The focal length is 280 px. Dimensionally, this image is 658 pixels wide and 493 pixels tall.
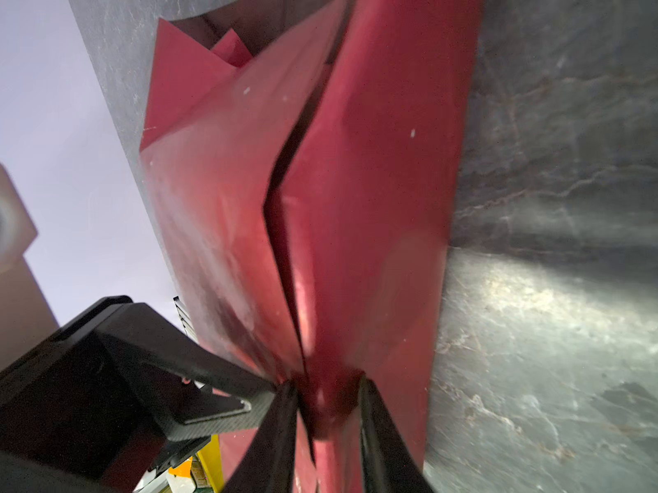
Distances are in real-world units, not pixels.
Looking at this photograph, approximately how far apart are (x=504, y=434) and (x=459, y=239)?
0.09 metres

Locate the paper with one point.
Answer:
(354, 192)

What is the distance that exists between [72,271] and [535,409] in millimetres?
723

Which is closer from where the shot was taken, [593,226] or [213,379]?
[593,226]

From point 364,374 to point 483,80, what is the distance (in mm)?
99

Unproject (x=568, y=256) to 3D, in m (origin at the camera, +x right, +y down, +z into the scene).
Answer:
(0.078, 0.003, 0.091)

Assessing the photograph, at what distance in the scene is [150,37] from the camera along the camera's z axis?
263mm

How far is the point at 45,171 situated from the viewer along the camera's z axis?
48.7 centimetres

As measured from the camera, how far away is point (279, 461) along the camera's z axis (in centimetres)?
6.6

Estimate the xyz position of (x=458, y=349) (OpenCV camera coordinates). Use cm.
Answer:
(6.2, 4.6, 13.5)

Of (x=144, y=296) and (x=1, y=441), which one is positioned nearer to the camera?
(x=1, y=441)

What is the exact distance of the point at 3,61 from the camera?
435 mm

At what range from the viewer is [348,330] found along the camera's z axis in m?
0.08

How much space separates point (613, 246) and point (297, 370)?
0.10 m

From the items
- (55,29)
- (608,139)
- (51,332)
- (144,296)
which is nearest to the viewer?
(608,139)

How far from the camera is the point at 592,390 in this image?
10.0 cm

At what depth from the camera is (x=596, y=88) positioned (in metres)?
0.07

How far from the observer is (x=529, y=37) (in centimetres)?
7.8
